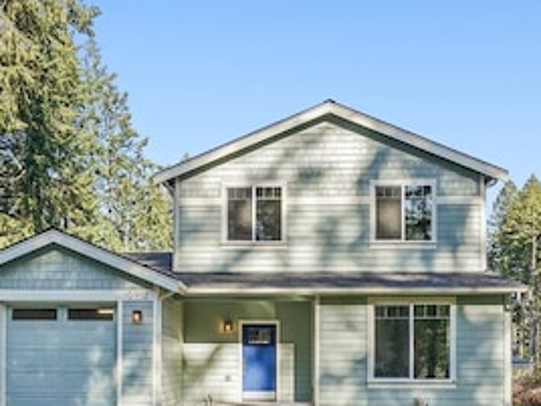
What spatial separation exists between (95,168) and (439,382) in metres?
21.5

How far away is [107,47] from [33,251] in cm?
2349

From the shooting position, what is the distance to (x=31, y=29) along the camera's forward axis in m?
19.7

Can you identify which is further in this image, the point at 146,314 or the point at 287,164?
the point at 287,164

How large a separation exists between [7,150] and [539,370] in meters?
19.4

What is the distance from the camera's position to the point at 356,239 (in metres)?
13.9

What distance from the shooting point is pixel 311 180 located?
46.2 ft

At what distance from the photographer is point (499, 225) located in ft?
167

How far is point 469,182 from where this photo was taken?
1381 cm

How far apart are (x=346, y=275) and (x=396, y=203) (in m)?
1.90

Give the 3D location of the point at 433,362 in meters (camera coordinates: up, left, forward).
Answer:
(-3.16, -3.22, 13.02)

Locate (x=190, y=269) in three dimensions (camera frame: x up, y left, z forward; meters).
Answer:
(-1.42, 1.68, 13.96)

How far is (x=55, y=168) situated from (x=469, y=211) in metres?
15.3

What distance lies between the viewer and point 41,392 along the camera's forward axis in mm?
12111

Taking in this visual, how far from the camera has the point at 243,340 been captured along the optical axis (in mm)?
14350

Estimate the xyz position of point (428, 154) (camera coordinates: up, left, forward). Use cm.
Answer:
(100, -333, 1386)

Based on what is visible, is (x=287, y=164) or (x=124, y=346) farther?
(x=287, y=164)

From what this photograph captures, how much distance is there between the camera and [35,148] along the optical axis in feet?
74.4

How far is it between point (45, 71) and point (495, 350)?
50.4ft

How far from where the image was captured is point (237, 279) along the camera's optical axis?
13334 mm
